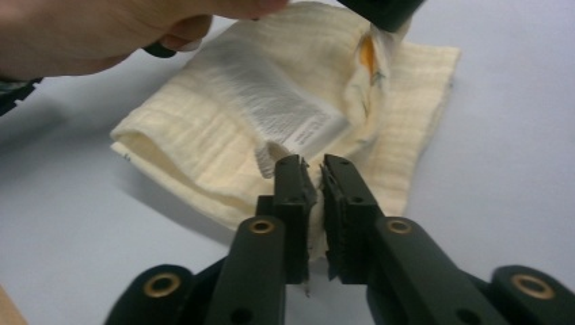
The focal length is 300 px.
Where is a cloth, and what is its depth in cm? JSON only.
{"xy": [205, 168], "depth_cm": 11.4}
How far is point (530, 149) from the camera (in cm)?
14.1
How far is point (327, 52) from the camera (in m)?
0.153
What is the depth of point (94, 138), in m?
0.189
